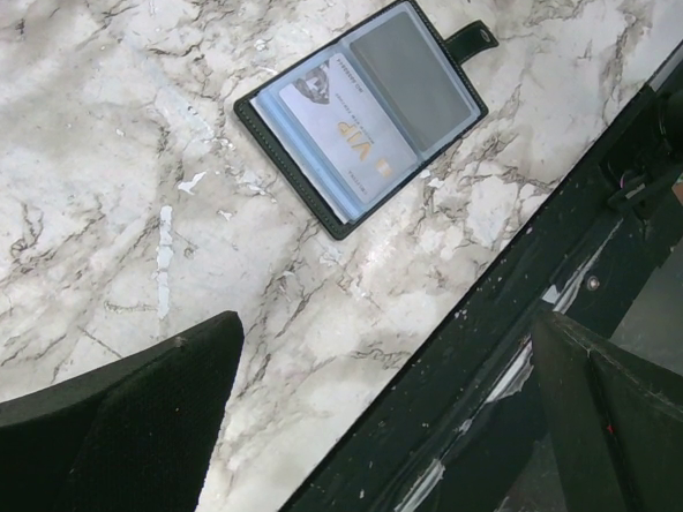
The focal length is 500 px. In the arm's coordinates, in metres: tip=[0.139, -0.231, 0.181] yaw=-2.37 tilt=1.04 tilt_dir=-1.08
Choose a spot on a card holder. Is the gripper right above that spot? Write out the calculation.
Card holder: pixel (367, 108)
Where the gripper would land: (272, 314)
Error right in the picture ≈ 0.054 m
Error up in the picture ≈ 0.133 m
Picture right, in the arm's axes = (cos(yaw), sin(yaw)) = (cos(-2.37), sin(-2.37)) = (-0.717, -0.697)
Picture up, in the arm's axes = (-sin(yaw), cos(yaw)) = (0.697, -0.717)
Move = error right * picture right + error up * picture up = 0.054 * (-0.717, -0.697) + 0.133 * (0.697, -0.717) = (0.054, -0.133) m
Target = tip + move = (0.139, -0.231) + (0.054, -0.133) = (0.193, -0.364) m
Length of the move = sqrt(0.054^2 + (-0.133)^2) = 0.144 m
Lined up (within 0.02 m)? 0.144 >= 0.02, so no
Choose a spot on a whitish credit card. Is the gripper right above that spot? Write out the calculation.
Whitish credit card: pixel (329, 99)
Where the gripper would land: (272, 314)
Error right in the picture ≈ 0.028 m
Error up in the picture ≈ 0.133 m
Picture right, in the arm's axes = (cos(yaw), sin(yaw)) = (cos(-2.37), sin(-2.37)) = (-0.717, -0.697)
Picture up, in the arm's axes = (-sin(yaw), cos(yaw)) = (0.697, -0.717)
Move = error right * picture right + error up * picture up = 0.028 * (-0.717, -0.697) + 0.133 * (0.697, -0.717) = (0.073, -0.115) m
Target = tip + move = (0.139, -0.231) + (0.073, -0.115) = (0.212, -0.346) m
Length of the move = sqrt(0.073^2 + (-0.115)^2) = 0.136 m
Lined up (within 0.02 m)? 0.136 >= 0.02, so no
